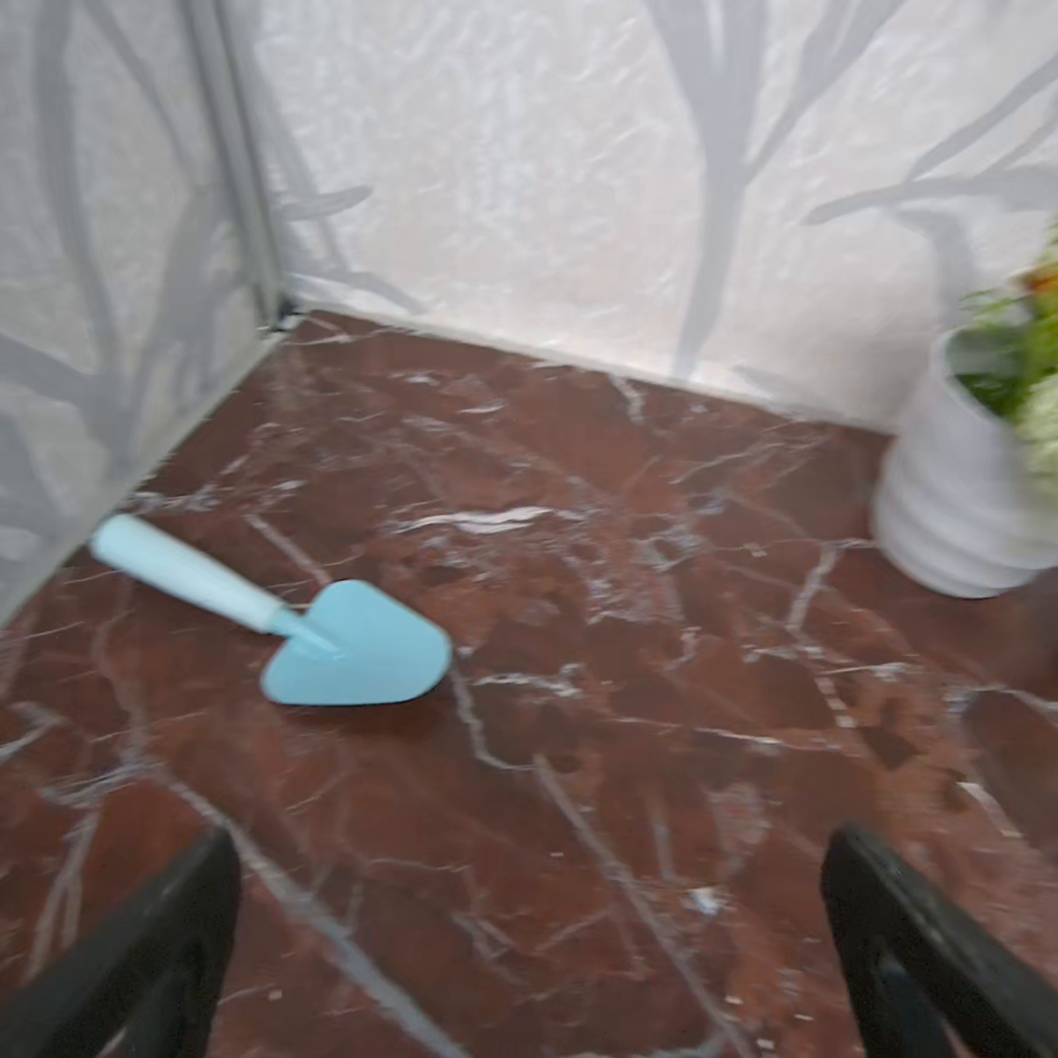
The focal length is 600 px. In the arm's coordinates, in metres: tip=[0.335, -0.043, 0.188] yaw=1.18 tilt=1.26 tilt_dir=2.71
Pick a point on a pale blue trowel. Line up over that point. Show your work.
Pale blue trowel: at (361, 651)
Spot straight below the gripper: (473, 1040)
Offset right in the picture ≈ -0.066 m
Offset up in the picture ≈ 0.145 m
Picture right, in the arm's axes = (cos(yaw), sin(yaw)) = (cos(1.18), sin(1.18)) = (0.381, 0.925)
Picture up, in the arm's axes = (-sin(yaw), cos(yaw)) = (-0.925, 0.381)
Move = offset right × picture right + offset up × picture up = -0.066 × (0.381, 0.925) + 0.145 × (-0.925, 0.381) = (-0.159, -0.006) m
New position = tip + move = (0.335, -0.043) + (-0.159, -0.006) = (0.176, -0.049) m
Distance to move = √((-0.159)² + (-0.006)²) = 0.159 m
Lined up before moving (within 0.02 m)? 0.159 ≥ 0.02, so no
